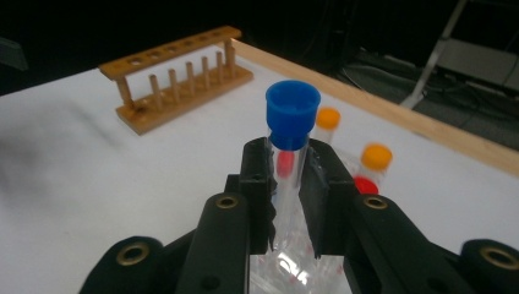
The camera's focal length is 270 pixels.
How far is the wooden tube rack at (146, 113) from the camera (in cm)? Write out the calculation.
Physical size ≈ 10.7 cm
Edge pixels: (167, 42), (189, 109)
Size in the image = √((189 − 167)² + (109 − 42)²) = 71 px
Distance from the camera = focal length × physical size ÷ size in the image = 270 × 10.7 ÷ 71 = 40.7 cm
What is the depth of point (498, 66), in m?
1.305
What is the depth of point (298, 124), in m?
0.064
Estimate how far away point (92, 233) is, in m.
0.271
